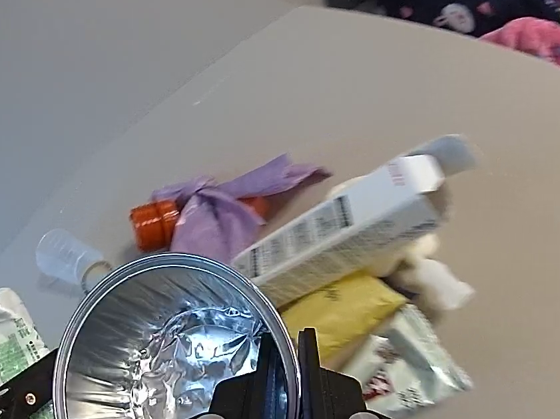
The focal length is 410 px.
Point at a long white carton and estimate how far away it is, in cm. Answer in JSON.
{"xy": [400, 201], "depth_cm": 17.2}
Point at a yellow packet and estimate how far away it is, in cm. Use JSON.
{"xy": [355, 304], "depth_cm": 20.2}
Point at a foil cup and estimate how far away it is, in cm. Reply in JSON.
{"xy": [171, 324], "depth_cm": 13.9}
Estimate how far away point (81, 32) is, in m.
0.36
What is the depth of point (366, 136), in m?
0.30
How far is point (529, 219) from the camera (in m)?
0.22
